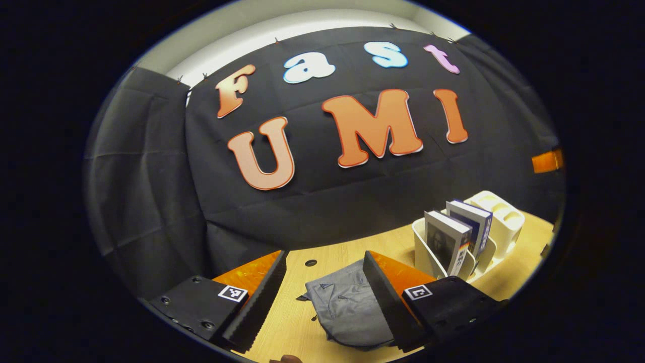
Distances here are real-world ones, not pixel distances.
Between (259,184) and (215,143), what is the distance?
0.350m

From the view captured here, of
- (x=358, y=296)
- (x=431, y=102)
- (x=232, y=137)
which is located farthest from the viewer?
(x=232, y=137)

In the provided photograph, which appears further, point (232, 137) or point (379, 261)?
point (232, 137)

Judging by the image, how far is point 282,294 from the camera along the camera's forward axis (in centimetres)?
48.4

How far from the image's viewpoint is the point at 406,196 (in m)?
0.667

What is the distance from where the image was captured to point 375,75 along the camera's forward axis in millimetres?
474

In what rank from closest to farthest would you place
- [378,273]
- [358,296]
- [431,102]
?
[378,273] < [358,296] < [431,102]

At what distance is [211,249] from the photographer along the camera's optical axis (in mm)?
759

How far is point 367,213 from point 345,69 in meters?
0.715

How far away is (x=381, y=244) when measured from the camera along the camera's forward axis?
663 millimetres

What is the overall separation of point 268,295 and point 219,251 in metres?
0.997

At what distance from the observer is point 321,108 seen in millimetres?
565

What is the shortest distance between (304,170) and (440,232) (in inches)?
21.75

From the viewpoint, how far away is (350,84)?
506 millimetres

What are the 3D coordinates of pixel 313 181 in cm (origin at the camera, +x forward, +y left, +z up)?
(67.6, 3.1, 1.7)

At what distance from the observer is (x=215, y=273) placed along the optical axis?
0.678 metres

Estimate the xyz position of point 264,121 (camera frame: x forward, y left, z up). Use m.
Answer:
(0.616, 0.242, 0.311)

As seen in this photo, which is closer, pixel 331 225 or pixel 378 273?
pixel 378 273

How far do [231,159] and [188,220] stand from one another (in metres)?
0.456

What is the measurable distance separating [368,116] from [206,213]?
1.020 m

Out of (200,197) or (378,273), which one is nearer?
(378,273)

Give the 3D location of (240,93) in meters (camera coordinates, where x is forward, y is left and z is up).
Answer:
(0.602, 0.398, 0.519)

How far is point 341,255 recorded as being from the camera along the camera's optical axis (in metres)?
0.680
